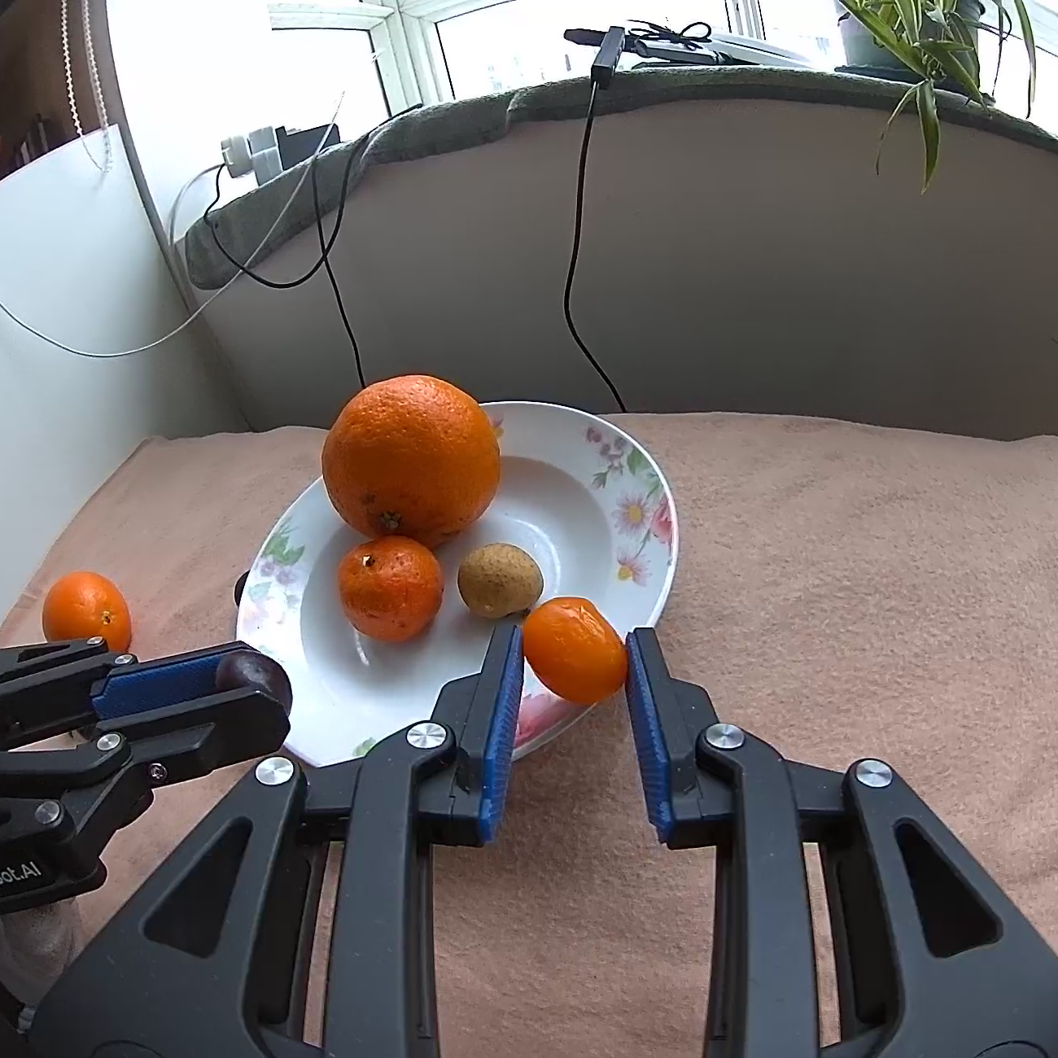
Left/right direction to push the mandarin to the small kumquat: right.
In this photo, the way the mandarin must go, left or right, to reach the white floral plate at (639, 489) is right.
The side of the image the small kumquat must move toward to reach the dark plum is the left.
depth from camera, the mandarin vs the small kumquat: farther
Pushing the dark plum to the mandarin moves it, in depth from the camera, farther
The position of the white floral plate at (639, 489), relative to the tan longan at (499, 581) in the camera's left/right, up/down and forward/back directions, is 5 cm to the right, 3 cm up and 2 cm forward.
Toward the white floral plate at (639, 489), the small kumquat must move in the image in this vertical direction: up.
